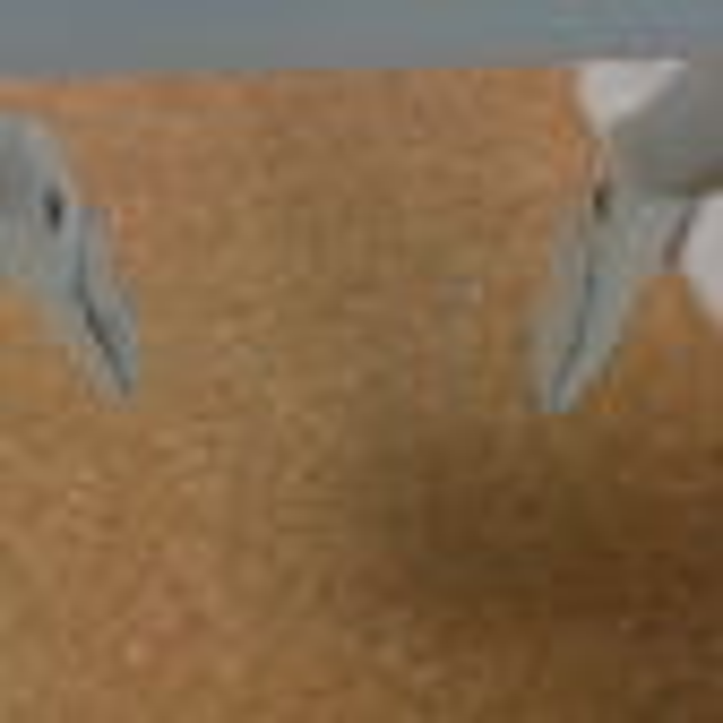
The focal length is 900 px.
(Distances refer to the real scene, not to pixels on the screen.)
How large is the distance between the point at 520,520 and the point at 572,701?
0.059 metres

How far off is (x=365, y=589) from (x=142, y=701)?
0.246 ft

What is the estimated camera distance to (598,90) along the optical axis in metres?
0.396

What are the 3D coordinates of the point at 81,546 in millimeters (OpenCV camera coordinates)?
(-96, 61, 304)

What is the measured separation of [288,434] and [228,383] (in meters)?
0.033

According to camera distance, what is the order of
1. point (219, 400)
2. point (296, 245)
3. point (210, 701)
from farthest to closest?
1. point (296, 245)
2. point (219, 400)
3. point (210, 701)

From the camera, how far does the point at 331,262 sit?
1.208 feet

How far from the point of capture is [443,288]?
35.9 centimetres

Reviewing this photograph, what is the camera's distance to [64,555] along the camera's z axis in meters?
0.302

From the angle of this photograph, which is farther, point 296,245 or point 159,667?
point 296,245

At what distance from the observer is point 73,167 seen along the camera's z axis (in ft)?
1.319

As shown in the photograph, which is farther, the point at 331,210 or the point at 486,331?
the point at 331,210

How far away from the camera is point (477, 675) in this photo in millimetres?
276

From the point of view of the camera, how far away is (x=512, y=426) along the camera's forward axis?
324 mm

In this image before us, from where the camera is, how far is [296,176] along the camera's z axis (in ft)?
1.299

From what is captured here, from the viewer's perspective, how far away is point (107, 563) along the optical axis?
0.300m

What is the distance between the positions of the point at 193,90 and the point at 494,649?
290mm

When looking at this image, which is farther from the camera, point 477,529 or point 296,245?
point 296,245

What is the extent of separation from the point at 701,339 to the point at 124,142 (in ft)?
0.856

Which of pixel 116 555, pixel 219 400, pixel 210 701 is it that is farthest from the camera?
pixel 219 400

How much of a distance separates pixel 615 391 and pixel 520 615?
9.2cm

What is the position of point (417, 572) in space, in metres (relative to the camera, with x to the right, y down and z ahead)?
(0.015, 0.068, 0.294)

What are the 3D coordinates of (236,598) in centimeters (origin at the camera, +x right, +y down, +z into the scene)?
(-4.3, 7.6, 29.1)
